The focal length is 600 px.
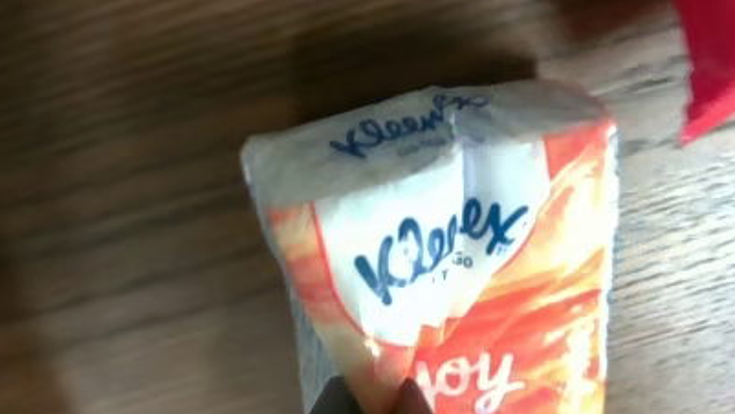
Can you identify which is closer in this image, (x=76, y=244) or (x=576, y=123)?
(x=576, y=123)

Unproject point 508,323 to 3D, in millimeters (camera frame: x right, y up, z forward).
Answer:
(21, -17, 87)

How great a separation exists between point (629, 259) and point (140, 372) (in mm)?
101

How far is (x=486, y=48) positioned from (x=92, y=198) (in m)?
0.074

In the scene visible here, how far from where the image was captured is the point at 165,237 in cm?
11.0

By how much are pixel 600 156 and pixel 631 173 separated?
3.3 cm

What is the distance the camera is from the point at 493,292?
0.278 feet

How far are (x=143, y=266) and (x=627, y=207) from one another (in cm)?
9.2

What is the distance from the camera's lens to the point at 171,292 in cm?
11.5

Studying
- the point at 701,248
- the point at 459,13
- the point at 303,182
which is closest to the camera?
the point at 303,182

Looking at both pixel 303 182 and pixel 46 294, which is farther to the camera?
pixel 46 294

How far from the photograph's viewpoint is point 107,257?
0.364ft

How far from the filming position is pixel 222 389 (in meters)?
0.125

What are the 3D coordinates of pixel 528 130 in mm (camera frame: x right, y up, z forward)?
(21, 10, 79)

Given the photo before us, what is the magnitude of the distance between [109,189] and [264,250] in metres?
0.030

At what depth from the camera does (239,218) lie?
0.109 meters

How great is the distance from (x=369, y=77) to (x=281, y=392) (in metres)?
0.069

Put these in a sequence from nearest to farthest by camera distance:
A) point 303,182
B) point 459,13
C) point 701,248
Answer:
point 303,182, point 459,13, point 701,248

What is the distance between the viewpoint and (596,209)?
84 millimetres

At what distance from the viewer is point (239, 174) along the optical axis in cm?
10.5

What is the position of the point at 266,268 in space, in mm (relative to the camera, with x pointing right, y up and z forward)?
(-19, -12, 114)

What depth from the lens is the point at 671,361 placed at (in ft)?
0.423

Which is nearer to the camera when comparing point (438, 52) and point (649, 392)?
point (438, 52)
